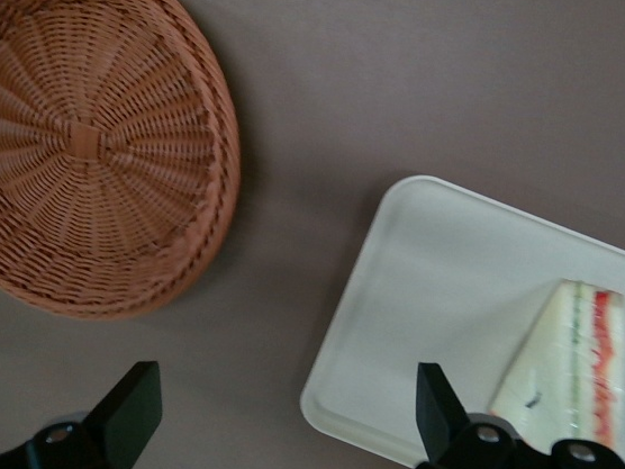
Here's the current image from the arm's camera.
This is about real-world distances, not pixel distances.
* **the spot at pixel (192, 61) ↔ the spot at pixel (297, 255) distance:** 17.8 centimetres.
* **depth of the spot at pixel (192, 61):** 29.6 centimetres.
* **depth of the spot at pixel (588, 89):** 31.3 centimetres.
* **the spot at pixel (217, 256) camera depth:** 40.0 centimetres.
